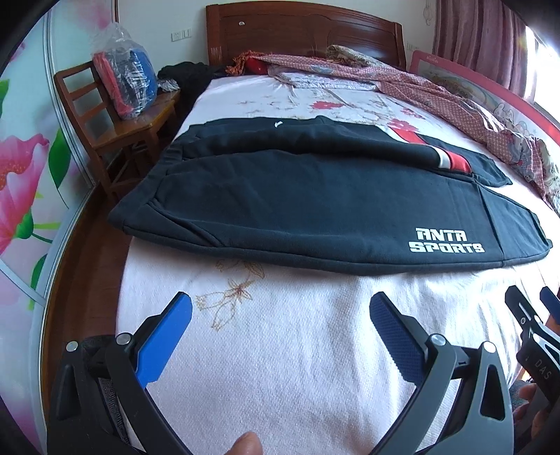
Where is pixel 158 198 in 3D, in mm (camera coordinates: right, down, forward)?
(-147, -44, 231)

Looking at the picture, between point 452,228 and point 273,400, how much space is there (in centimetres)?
28.0

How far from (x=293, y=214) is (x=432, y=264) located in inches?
6.02

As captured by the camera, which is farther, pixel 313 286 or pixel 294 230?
pixel 294 230

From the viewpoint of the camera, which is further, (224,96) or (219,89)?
(219,89)

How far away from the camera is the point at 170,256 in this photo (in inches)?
7.64

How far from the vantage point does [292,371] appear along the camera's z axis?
0.131m

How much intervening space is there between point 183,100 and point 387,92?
1110 millimetres

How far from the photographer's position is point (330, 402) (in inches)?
4.45

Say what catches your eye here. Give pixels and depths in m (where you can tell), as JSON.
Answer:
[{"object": "wooden chair", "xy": [116, 130], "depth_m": 0.662}, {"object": "headboard", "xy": [301, 39]}, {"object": "pink bed sheet", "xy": [298, 350], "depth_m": 0.141}]

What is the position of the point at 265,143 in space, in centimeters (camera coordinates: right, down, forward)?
(-1.9, -13.1, 29.1)

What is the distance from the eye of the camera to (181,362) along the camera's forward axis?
0.428 feet

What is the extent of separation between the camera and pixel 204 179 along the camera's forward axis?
249mm

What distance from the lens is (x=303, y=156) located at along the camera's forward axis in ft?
0.948

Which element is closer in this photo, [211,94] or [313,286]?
[313,286]

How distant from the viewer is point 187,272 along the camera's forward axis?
0.600 ft

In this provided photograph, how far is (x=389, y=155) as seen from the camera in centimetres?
29.5

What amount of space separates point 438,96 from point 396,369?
1.096 m
